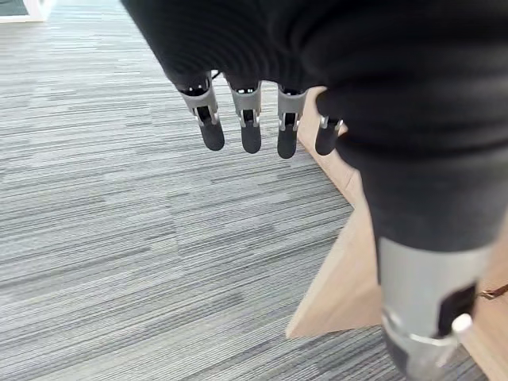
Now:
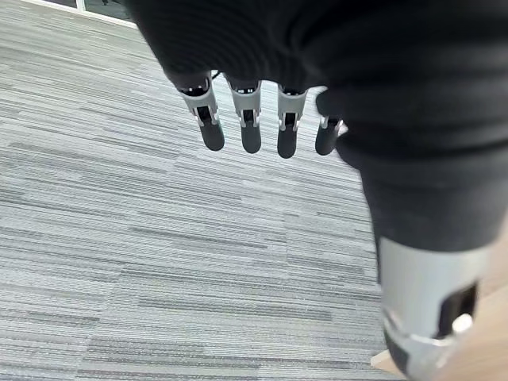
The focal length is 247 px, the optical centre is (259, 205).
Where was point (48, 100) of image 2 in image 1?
out of view
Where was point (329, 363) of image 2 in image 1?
[252, 347]
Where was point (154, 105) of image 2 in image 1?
[2, 118]
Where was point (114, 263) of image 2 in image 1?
out of view
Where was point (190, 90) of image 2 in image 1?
on the gripper
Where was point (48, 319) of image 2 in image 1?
out of view
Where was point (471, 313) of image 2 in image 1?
on the gripper
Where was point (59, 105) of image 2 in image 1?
out of view
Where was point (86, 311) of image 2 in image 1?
out of view
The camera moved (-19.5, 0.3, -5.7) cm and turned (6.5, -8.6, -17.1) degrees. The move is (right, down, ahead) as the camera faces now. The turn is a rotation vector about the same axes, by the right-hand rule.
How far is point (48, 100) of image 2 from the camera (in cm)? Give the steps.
Same point in image 1: out of view, so can't triangulate
Depth: about 91.1 cm
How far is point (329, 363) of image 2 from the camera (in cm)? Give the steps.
Same point in image 1: (252, 347)
Lens distortion: small
Without the rotation = (252, 347) rotated by (-6.5, 8.6, 17.1) degrees = (241, 382)
Parallax in x = 241 - 329 = -88 px
Pixels from centre = 241 - 259 = -18 px
Depth = (focal length * move right - pixels from centre * move ahead) / parallax = (247 * (-19.5) - (-18) * (-5.7)) / (-88) = (-4816.5 - 102.6) / (-88) = -4919.1 / (-88) = 55.9 cm
